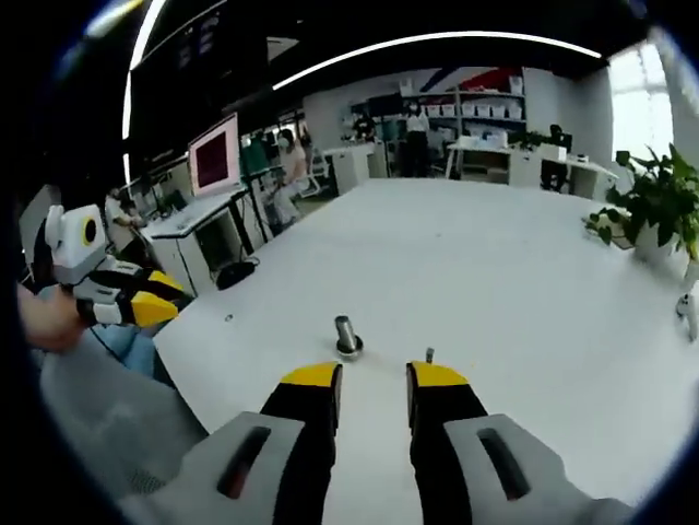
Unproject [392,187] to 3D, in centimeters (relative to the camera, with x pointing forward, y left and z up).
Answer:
(101.9, -11.1, 33.7)

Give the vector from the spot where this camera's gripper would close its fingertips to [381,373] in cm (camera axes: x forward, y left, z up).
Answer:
(14.2, -0.6, -8.7)

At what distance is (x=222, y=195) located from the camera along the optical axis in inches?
24.67

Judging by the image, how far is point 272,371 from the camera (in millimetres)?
286

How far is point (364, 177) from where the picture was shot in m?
3.671

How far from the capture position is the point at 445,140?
460.2cm

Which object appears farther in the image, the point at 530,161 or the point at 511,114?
the point at 511,114

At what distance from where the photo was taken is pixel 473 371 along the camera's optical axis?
247 millimetres

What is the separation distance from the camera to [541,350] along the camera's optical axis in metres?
0.239

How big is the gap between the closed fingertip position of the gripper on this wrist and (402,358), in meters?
0.177

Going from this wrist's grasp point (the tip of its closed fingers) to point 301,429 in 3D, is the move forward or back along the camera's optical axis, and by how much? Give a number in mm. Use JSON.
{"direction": "back", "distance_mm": 71}

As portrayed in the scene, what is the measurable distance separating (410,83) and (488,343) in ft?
19.695

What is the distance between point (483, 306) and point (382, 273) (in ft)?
0.669

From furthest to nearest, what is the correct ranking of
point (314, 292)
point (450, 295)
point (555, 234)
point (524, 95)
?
point (524, 95), point (555, 234), point (314, 292), point (450, 295)

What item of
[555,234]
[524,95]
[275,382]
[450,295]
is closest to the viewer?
[275,382]

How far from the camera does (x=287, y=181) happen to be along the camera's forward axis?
96.42 inches

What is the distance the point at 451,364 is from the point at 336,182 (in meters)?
3.801

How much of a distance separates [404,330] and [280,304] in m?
0.242

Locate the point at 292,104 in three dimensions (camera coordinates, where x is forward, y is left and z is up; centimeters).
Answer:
(534.6, 222.6, 457.1)

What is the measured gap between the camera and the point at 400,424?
0.207 metres

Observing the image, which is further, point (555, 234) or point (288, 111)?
point (288, 111)

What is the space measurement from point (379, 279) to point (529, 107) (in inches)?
211.88

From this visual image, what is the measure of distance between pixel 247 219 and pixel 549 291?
2306mm

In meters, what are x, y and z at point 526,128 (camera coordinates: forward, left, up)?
(3.416, -3.340, 2.799)

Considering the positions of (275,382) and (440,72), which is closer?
(275,382)

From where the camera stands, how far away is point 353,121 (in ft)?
17.045

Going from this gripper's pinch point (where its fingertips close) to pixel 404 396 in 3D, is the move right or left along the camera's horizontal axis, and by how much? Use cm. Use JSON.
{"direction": "right", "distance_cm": 3.1}
